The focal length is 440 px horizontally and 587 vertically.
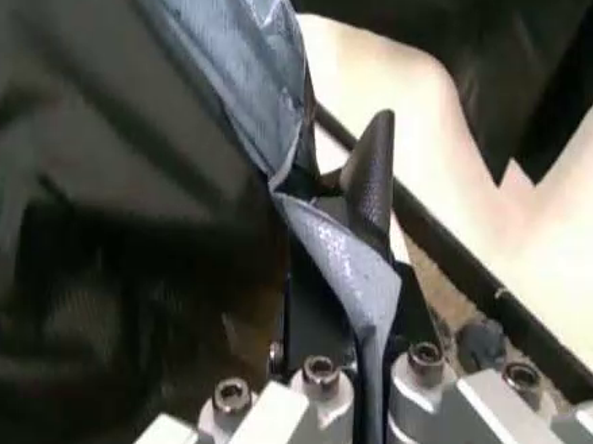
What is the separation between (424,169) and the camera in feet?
1.84

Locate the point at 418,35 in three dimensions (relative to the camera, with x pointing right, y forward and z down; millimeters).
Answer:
(126, 461, -145)

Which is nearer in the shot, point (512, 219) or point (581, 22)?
point (581, 22)

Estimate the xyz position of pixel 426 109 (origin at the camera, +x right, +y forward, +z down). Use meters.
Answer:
(0.151, 0.517, -0.098)

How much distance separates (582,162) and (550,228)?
0.234 feet

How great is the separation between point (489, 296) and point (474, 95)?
0.754 feet

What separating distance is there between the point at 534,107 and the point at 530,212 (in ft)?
0.44

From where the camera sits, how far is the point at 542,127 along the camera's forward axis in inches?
14.59

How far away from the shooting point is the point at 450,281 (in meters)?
0.61

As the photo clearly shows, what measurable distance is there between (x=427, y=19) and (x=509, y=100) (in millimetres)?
109

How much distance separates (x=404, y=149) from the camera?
22.48 inches

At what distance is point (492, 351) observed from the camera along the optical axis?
1.753 ft

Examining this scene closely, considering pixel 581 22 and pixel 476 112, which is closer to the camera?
pixel 581 22

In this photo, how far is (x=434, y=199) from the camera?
0.57 metres

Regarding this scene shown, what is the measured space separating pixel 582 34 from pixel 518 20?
54 mm

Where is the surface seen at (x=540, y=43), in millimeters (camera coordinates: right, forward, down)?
(190, 343, -104)

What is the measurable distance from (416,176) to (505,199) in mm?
121

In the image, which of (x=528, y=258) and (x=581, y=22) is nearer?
(x=581, y=22)

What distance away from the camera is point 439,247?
600 mm

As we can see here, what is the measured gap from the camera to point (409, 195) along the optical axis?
0.60 m

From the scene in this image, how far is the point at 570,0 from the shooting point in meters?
0.31
